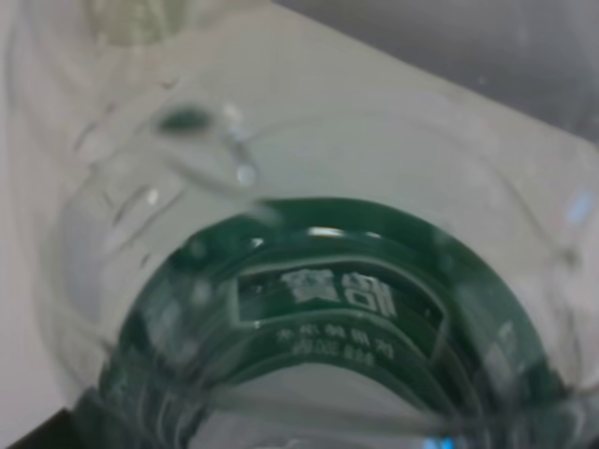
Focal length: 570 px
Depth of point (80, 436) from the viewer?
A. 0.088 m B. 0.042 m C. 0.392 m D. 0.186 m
A
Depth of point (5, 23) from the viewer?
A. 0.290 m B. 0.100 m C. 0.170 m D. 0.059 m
A
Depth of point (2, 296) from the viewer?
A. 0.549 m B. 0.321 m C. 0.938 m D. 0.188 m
D
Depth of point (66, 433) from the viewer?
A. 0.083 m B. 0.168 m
A
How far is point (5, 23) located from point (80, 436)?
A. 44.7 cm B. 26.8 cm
B
